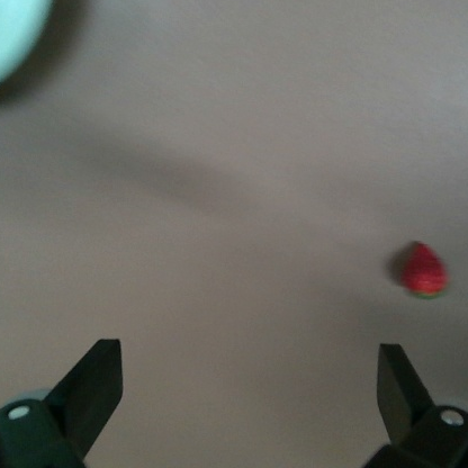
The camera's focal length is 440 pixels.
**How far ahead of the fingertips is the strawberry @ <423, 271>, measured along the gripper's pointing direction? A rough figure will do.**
About 6 inches.

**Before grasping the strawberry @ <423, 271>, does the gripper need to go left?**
No.

